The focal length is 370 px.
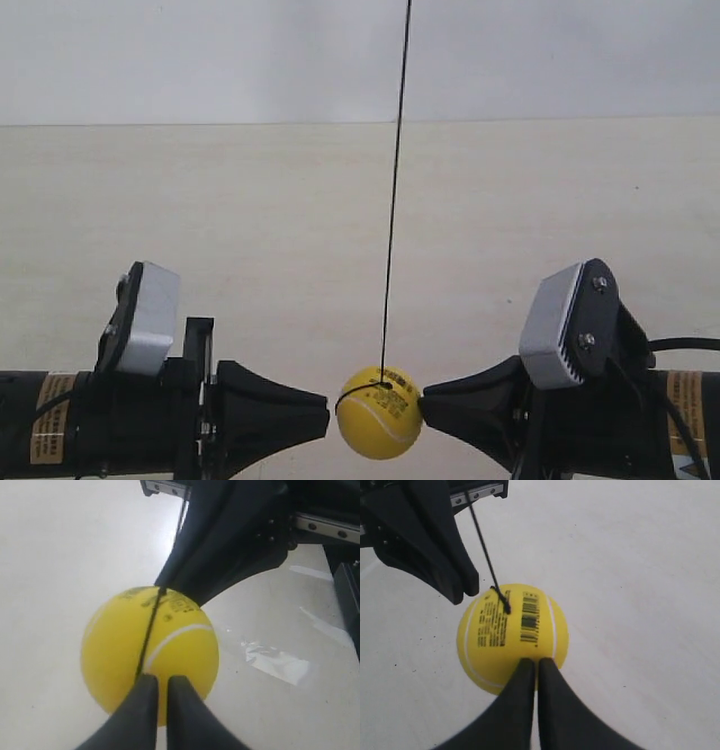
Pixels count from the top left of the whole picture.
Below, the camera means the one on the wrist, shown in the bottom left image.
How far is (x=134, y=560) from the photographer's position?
0.407 metres

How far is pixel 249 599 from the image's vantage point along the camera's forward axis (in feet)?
1.273

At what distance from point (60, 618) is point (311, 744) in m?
0.211

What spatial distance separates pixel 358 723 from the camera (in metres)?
0.281

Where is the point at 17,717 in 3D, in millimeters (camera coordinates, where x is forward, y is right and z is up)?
(227, -99, -63)

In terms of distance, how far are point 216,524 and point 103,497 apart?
1.305 feet

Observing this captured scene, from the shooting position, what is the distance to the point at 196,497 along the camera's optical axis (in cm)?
18.3

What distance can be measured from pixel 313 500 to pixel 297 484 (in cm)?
1.1

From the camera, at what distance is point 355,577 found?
16.44 inches

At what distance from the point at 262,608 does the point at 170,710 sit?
29.6 centimetres

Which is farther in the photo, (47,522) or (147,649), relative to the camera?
(47,522)

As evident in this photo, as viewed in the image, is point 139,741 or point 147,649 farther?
point 147,649

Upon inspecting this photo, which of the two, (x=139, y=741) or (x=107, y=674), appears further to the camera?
(x=107, y=674)

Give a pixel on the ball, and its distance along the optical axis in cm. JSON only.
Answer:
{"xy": [150, 651], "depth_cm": 12.8}

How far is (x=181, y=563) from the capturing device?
0.169 meters

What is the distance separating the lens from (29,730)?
221 millimetres

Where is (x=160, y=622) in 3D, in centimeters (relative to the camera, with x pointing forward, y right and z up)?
(13.2, -0.7, -0.3)

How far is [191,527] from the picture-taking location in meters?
0.175
